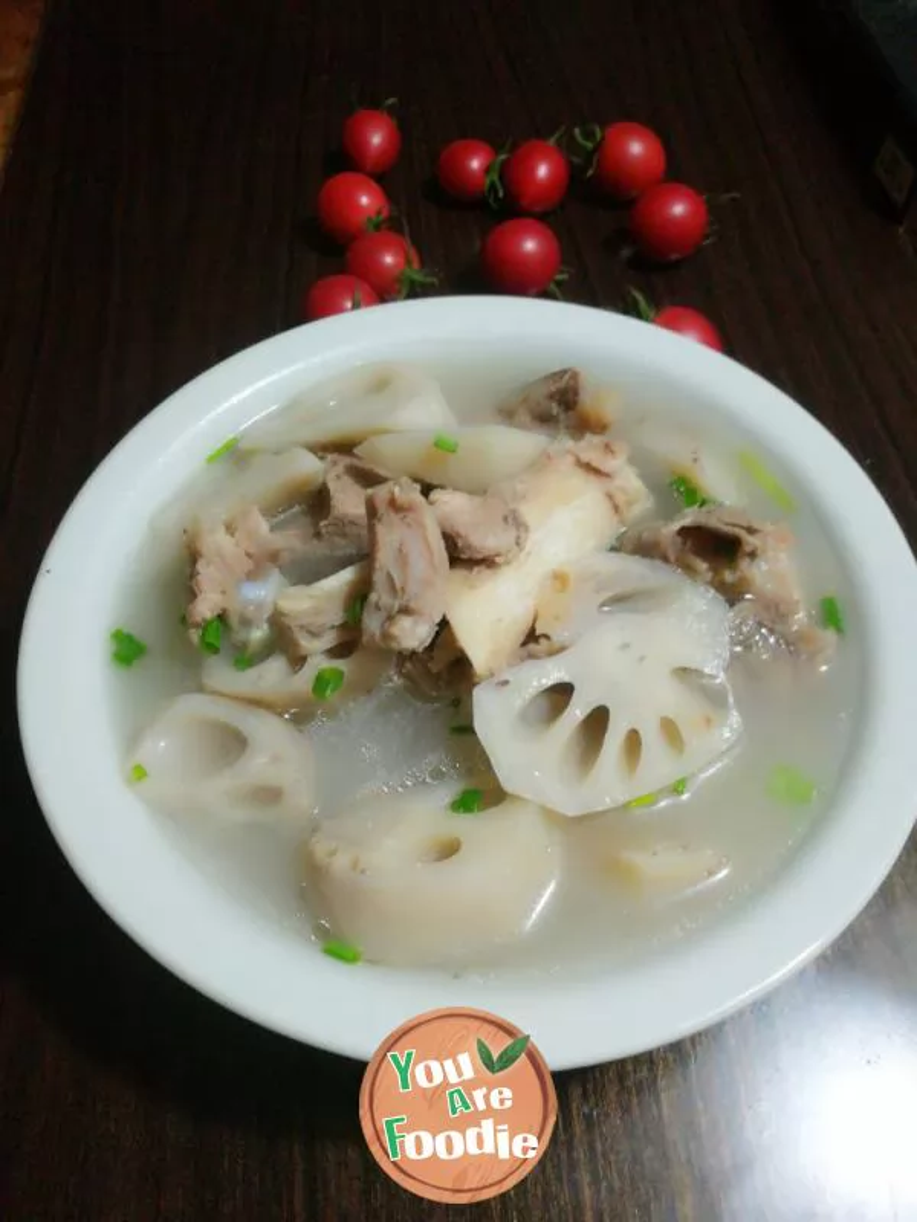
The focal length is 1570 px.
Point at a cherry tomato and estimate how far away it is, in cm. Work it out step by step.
Location: (387, 263)
Endpoints: (350, 245), (433, 283)
Size in pixels = √((433 − 350)² + (283 − 245)²) = 91 px
True size ≈ 2.9 cm
Distance = focal length × true size / size in pixels = 1570 × 2.9 / 91 = 50.0 cm
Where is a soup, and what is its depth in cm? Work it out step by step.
Location: (483, 669)
Endpoints: (116, 651), (850, 682)
Size in pixels = √((850 − 116)² + (682 − 651)²) = 735 px
True size ≈ 16.9 cm
Distance = focal length × true size / size in pixels = 1570 × 16.9 / 735 = 36.1 cm
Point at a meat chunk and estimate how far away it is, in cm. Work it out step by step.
Location: (554, 541)
Endpoints: (465, 651), (618, 446)
Size in pixels = √((618 − 465)² + (651 − 446)²) = 256 px
True size ≈ 6.1 cm
Distance = focal length × true size / size in pixels = 1570 × 6.1 / 256 = 37.4 cm
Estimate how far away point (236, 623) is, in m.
0.37
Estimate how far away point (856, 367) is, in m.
0.50
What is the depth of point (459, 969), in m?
0.33
